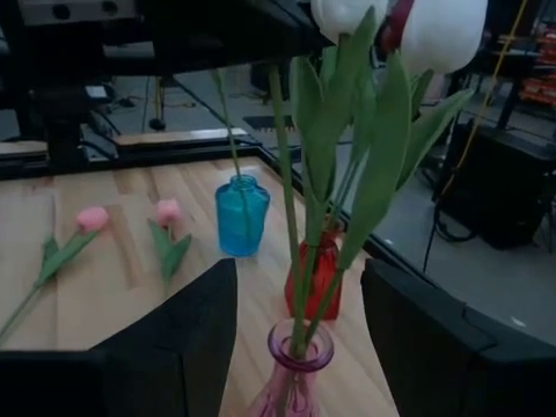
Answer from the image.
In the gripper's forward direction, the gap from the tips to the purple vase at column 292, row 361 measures 55 mm.
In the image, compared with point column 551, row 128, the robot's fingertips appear lower.
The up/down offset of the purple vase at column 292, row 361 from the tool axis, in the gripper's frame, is 84 mm down.
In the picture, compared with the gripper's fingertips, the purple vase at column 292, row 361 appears lower.
